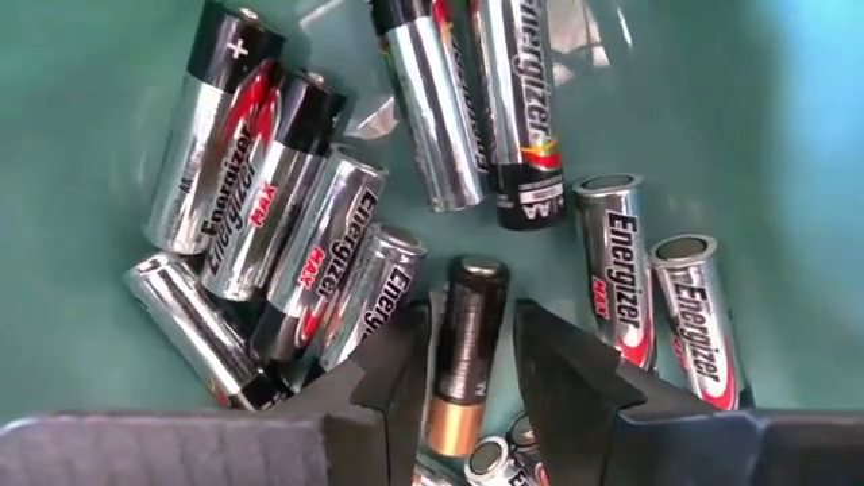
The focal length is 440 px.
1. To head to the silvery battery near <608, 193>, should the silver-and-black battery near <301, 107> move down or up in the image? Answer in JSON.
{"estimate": "down"}
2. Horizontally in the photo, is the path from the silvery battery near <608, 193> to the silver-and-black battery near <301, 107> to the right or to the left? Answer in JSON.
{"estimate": "left"}
